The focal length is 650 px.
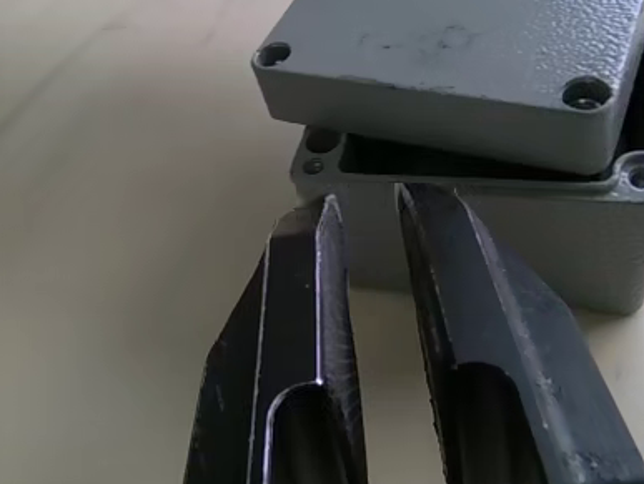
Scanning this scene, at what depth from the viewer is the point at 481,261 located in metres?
0.082

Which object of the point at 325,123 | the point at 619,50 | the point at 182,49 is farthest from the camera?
the point at 182,49

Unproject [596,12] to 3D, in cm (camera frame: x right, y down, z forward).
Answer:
(4.6, -3.9, 10.6)

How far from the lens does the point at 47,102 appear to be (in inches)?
9.81

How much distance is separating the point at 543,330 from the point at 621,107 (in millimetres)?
49

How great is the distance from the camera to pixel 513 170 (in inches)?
4.73

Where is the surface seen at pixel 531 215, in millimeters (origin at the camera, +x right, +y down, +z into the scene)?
(38, -5, 119)

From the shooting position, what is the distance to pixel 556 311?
0.074 m

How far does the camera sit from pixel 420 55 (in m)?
0.112

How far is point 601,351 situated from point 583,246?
27mm

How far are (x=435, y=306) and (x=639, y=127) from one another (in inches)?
2.90

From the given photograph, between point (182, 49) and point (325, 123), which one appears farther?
point (182, 49)

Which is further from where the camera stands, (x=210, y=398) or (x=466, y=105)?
(x=466, y=105)

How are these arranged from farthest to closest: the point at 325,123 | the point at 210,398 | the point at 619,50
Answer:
the point at 325,123 > the point at 619,50 > the point at 210,398

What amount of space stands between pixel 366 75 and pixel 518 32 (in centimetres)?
2.7

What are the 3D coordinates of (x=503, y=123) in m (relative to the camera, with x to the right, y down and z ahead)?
(0.030, -0.019, 0.105)

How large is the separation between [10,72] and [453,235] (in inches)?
9.44

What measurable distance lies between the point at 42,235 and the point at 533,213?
15.6 cm

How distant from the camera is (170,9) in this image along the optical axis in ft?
0.866

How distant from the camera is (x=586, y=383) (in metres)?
0.066

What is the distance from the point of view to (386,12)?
122 millimetres

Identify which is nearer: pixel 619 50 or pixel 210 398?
pixel 210 398

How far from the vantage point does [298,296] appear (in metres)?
0.078
